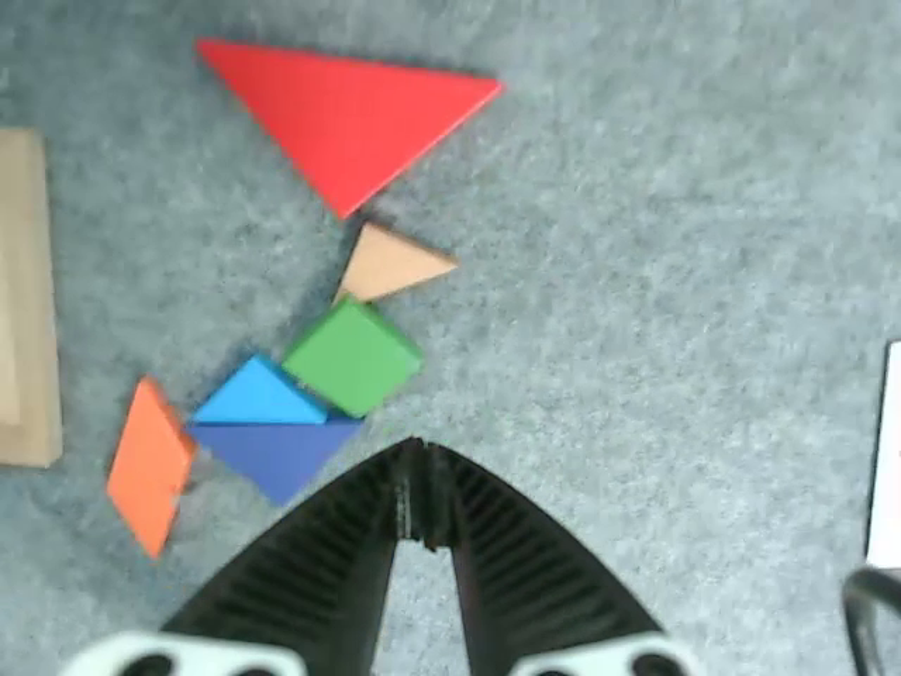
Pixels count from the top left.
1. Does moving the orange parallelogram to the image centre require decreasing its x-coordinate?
no
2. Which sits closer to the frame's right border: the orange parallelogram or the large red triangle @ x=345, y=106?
the large red triangle
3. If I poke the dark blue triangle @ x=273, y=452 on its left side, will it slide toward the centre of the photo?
yes
